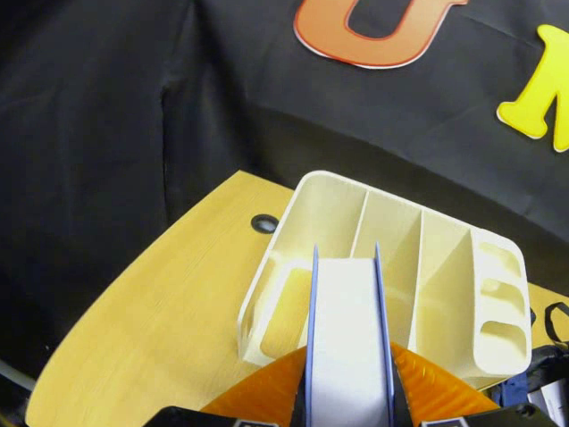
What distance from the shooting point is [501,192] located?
0.441 m

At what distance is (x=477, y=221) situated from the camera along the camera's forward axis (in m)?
0.490

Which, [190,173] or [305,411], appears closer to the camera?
[305,411]

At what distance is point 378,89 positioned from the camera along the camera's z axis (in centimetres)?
45.8

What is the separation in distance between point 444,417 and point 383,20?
590 millimetres

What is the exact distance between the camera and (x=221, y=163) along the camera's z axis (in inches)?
27.36

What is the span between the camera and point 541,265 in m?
0.462

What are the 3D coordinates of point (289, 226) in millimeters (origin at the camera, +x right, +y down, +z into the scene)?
(6, 18, 356)

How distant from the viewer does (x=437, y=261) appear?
0.373 metres

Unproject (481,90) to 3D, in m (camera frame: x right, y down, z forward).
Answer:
(0.340, -0.271, 0.379)

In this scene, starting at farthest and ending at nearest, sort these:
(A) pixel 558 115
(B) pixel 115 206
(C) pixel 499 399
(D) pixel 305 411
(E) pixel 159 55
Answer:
(B) pixel 115 206 > (E) pixel 159 55 > (A) pixel 558 115 > (C) pixel 499 399 > (D) pixel 305 411

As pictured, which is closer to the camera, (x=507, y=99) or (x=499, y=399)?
(x=499, y=399)

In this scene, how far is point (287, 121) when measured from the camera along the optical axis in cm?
55.4

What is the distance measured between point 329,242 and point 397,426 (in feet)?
1.135

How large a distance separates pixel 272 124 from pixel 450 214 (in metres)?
0.432

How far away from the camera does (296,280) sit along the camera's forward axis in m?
0.402

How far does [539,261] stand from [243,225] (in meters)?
0.685

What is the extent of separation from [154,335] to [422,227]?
1.310 ft

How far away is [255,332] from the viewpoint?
12.94 inches

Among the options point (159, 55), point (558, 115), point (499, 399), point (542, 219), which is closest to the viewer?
point (499, 399)

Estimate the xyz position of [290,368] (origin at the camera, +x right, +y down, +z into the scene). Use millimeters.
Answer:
(-1, 77, 108)

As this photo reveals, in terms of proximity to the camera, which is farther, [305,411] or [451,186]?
[451,186]

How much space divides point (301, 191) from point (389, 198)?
0.369 ft
